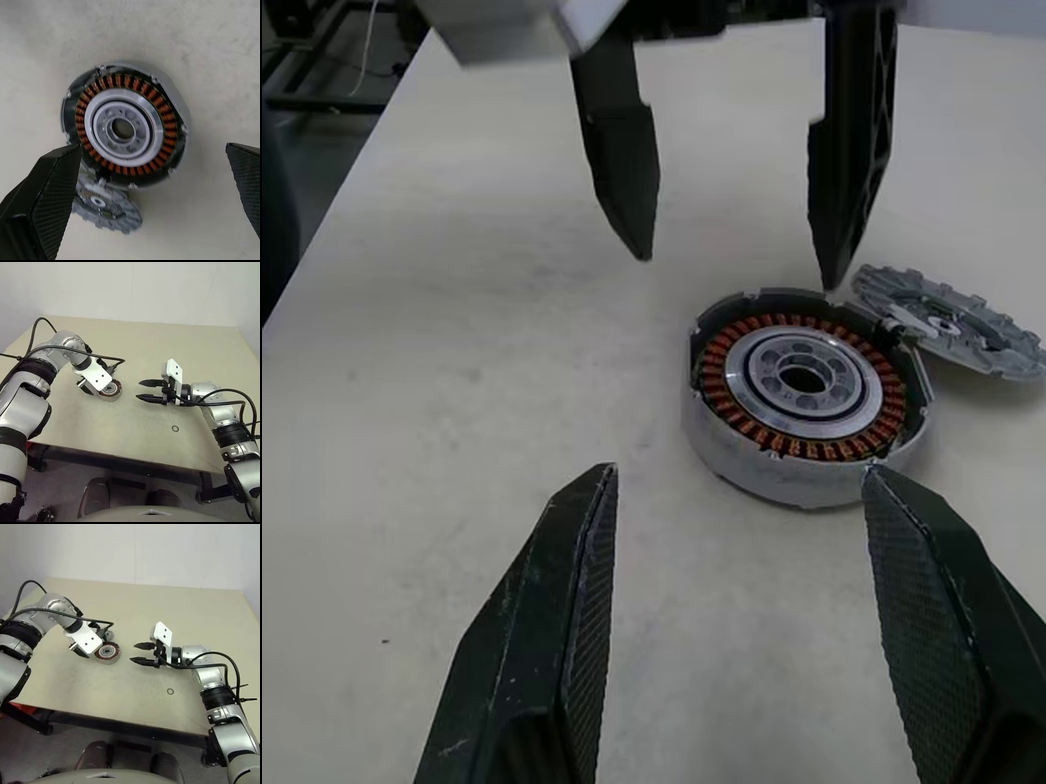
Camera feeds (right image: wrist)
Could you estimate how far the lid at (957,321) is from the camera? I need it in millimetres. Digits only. 261
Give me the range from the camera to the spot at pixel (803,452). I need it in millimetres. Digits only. 204
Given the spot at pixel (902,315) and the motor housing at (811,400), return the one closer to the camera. motor housing at (811,400)
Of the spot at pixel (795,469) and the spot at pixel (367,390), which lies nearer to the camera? spot at pixel (795,469)
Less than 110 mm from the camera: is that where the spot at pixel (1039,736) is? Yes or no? yes
